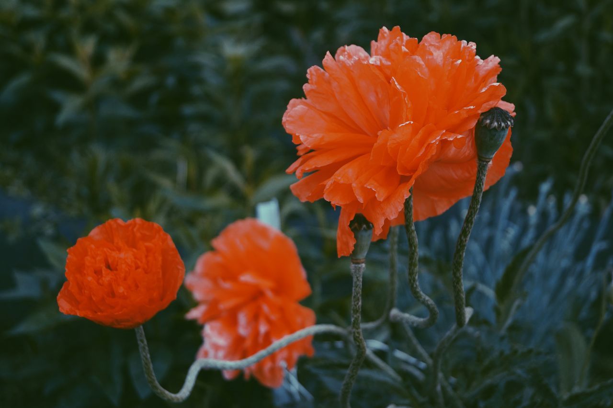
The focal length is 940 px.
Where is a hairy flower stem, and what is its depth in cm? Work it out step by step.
Pixel: (221, 363)
Edges: (146, 376), (346, 330)
Span in pixels = √((346 − 146)² + (376 − 330)²) = 205 px
True span ≈ 10.5 cm
Distance = focal length × true span ÷ span in pixels = 940 × 10.5 ÷ 205 = 48.1 cm
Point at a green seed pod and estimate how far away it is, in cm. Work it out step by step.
Pixel: (492, 132)
Edges: (481, 159), (501, 108)
Span in pixels = √((501 − 481)² + (159 − 108)²) = 55 px
True span ≈ 2.5 cm
Distance = focal length × true span ÷ span in pixels = 940 × 2.5 ÷ 55 = 42.7 cm
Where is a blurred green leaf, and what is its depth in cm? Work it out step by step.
Pixel: (571, 357)
Edges: (570, 391), (571, 322)
Span in pixels = √((571 − 570)² + (391 − 322)²) = 69 px
True span ≈ 5.0 cm
Distance = focal length × true span ÷ span in pixels = 940 × 5.0 ÷ 69 = 68.1 cm
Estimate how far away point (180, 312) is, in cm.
74.2
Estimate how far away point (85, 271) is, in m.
0.453
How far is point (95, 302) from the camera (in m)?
0.446
